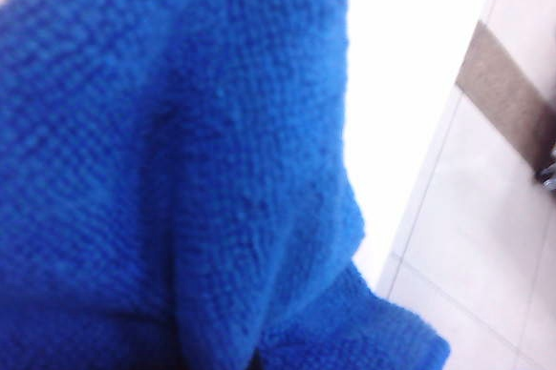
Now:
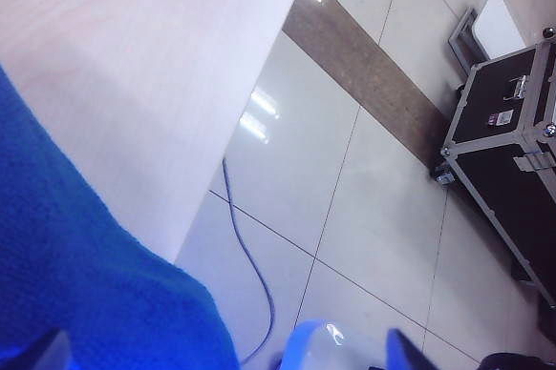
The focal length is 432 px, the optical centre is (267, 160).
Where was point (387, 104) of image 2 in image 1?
[491, 94]
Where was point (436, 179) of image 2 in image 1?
[543, 183]
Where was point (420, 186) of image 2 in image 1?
[523, 190]
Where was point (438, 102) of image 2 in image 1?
[549, 95]
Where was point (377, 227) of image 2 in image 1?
[472, 232]
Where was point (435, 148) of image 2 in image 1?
[543, 147]
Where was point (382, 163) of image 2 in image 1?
[482, 160]
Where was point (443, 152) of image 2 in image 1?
out of view
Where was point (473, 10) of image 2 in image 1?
out of view
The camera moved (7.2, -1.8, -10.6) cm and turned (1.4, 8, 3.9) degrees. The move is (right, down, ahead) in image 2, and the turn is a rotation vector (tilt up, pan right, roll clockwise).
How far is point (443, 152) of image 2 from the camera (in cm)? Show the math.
In image 1: out of view, so can't triangulate
Depth ~ 178.7 cm
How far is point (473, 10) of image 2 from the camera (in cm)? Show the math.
In image 1: out of view, so can't triangulate
Depth ~ 238.2 cm
